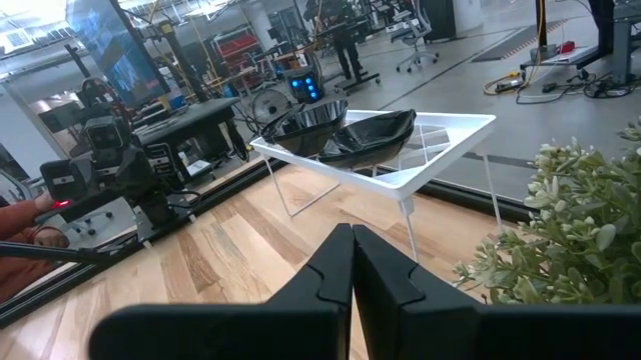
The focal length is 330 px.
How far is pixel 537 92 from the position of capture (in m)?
2.674

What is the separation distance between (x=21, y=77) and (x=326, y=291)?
452.1 centimetres

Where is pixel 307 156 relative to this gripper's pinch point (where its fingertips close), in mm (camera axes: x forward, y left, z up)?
(283, 26, 49)

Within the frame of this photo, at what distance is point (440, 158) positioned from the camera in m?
0.276

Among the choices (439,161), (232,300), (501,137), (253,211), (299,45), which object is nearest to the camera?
(439,161)

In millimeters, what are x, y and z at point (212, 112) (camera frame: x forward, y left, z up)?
(1236, 411, 264)

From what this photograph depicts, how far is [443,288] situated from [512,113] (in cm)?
291.7

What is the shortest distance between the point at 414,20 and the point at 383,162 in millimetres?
5124

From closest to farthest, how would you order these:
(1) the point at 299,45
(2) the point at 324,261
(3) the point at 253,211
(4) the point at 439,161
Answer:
(2) the point at 324,261
(4) the point at 439,161
(3) the point at 253,211
(1) the point at 299,45

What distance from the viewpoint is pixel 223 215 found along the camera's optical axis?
0.687m

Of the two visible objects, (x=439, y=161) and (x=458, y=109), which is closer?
(x=439, y=161)

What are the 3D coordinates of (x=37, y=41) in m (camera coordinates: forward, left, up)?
(3.234, 2.832, 1.405)

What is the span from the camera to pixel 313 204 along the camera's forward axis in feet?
1.974

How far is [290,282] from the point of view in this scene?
0.223 ft

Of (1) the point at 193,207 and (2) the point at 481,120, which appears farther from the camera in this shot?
(1) the point at 193,207

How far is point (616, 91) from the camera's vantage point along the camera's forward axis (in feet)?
7.381

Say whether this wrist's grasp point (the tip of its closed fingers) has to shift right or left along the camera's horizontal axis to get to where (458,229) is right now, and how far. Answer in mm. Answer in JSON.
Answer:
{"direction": "right", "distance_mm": 165}

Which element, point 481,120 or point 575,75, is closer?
point 481,120

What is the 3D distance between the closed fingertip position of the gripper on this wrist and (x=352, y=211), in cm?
43.5

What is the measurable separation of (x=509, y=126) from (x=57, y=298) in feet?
8.651

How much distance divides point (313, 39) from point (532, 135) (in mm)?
2697

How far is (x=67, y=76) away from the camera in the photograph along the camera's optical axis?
3.374 meters

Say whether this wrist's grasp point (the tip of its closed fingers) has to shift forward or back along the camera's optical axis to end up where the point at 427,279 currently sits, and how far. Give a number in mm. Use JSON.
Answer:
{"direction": "back", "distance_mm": 41}

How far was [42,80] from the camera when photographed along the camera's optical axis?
10.864 ft

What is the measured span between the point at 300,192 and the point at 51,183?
16.18 inches

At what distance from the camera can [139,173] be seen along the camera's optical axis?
1.845 ft

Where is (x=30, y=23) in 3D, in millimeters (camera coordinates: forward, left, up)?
(3195, 2862, 1563)
